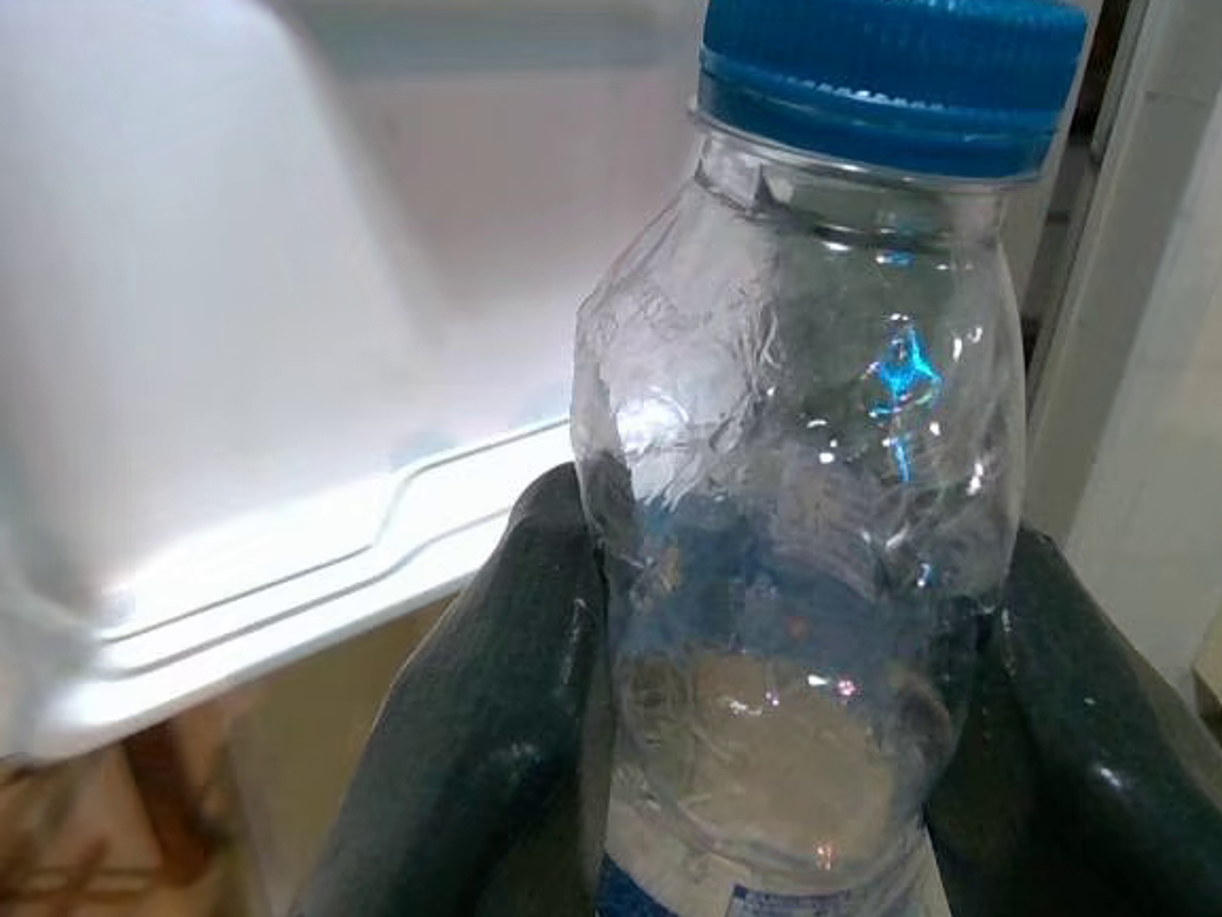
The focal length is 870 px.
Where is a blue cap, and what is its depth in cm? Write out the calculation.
Position in the image: (892, 39)
Endpoints: (704, 32), (1067, 100)
Size in the image = sqrt((1067 - 704)**2 + (100 - 32)**2) = 369 px
True size ~ 2.7 cm
Distance from the camera = focal length * true size / size in the image = 870 * 2.7 / 369 = 6.4 cm
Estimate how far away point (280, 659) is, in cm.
30.2
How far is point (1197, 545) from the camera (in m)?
1.042
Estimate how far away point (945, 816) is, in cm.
7.5
